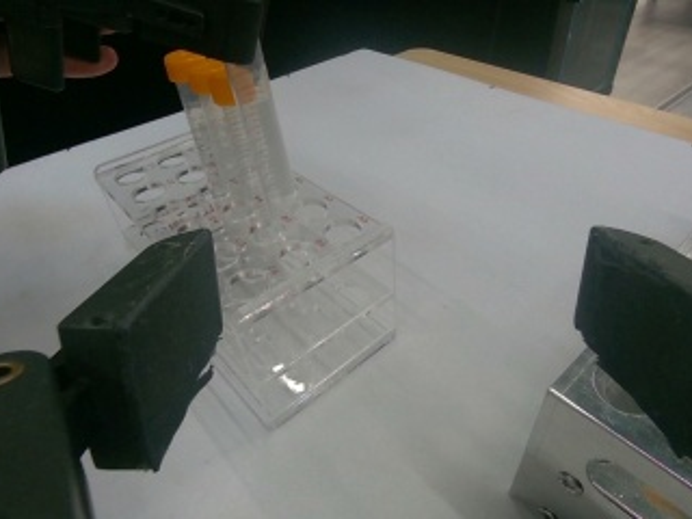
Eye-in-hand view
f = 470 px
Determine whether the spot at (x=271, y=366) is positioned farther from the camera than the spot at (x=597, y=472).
Yep

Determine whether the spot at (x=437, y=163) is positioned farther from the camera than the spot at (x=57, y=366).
Yep

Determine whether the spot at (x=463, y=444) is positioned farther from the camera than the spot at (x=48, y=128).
Nope

